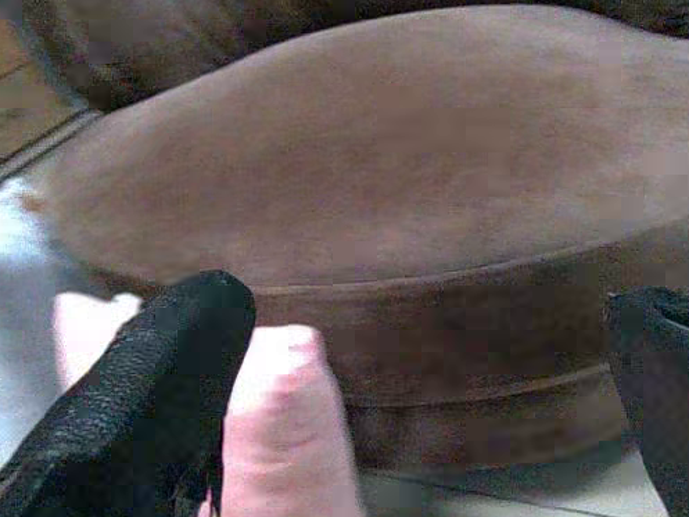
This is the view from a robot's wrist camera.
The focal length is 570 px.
I need the actual distance from the point located at <287, 473> to point <571, 262>, not the on-screen one. [centimetres] Return JSON.
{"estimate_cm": 23.0}

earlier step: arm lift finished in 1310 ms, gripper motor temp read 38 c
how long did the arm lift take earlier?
1310 ms

I'm checking: point <266, 240> further than 63 centimetres from the camera? Return JSON.
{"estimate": false}

The point located at <287, 473> is how far from the camera in centimetres? Return JSON.
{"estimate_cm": 36.8}

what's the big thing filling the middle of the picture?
it's a brown padded cushion, like the seat of a couch or chair.

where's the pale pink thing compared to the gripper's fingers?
it's right next to the left finger, partly hidden behind it.

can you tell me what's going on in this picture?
a gripper with black fingers is in front of a big brown padded seat or cushion, with something soft-looking and pale pink by its left finger.

Along the viewing direction, how far away is point <333, 404> in centimetres? Return JSON.
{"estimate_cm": 38.3}

